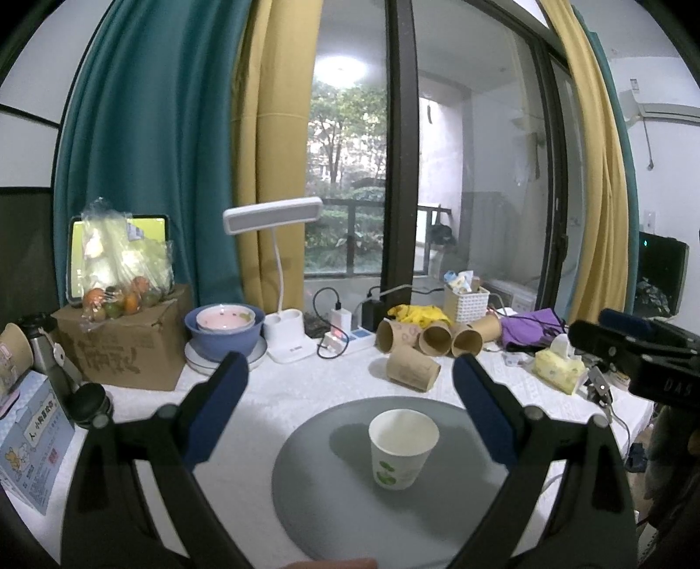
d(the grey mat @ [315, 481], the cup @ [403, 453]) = 12.0 cm
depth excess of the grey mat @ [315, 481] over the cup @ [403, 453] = 3.5 cm
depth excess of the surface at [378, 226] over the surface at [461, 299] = 13.3 cm
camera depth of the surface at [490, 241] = 89.5 cm
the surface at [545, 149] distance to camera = 88.3 cm
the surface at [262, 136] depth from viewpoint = 44.1 cm
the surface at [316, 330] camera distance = 64.5 cm
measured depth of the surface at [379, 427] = 24.8 cm
